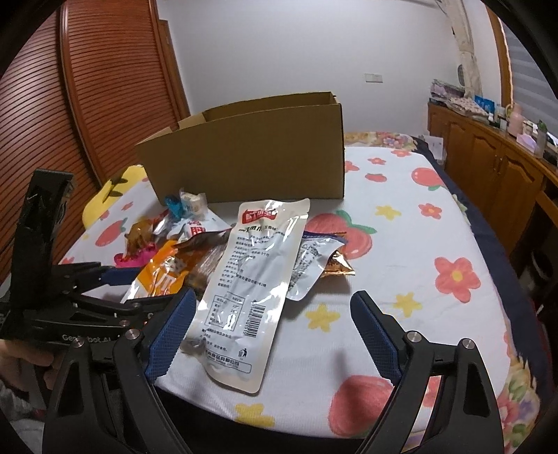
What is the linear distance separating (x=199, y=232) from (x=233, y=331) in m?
0.12

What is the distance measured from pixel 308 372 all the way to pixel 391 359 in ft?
0.26

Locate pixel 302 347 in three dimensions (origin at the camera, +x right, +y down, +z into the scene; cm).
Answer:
(2.1, 8.3, 13.7)

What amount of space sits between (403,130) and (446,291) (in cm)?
228.3

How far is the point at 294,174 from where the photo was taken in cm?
26.2

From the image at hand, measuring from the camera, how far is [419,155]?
1.140 ft

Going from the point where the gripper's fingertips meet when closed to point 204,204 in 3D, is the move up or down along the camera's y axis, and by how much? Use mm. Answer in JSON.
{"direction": "up", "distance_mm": 67}

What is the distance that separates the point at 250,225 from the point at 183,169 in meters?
0.17

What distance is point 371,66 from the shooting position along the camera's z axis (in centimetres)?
140.8

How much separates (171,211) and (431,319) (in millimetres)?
314

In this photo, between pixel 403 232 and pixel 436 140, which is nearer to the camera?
pixel 403 232

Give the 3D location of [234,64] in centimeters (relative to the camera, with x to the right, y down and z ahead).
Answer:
(-38.8, -166.2, 164.7)

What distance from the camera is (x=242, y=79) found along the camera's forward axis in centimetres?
175.5

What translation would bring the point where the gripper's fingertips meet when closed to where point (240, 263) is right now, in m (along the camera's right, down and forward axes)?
(-0.026, -0.012, 0.033)

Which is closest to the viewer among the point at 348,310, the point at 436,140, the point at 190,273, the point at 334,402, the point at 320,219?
the point at 334,402

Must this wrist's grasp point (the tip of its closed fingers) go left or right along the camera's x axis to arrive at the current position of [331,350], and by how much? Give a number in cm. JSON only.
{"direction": "right", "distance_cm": 4.0}

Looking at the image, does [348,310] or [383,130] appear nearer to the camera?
[348,310]

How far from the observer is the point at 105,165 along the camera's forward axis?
2.323 ft

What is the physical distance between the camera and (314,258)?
0.537 feet

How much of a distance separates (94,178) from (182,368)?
97.0 cm

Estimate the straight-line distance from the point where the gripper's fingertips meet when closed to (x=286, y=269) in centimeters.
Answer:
2.7

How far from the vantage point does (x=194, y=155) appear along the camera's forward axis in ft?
0.87

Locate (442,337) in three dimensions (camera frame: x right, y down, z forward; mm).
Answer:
(128, 80, 110)

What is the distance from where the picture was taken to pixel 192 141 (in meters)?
0.25

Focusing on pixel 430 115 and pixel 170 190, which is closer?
pixel 170 190

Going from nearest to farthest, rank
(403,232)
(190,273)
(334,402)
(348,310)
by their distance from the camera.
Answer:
(334,402) → (348,310) → (190,273) → (403,232)

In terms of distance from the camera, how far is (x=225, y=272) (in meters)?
0.16
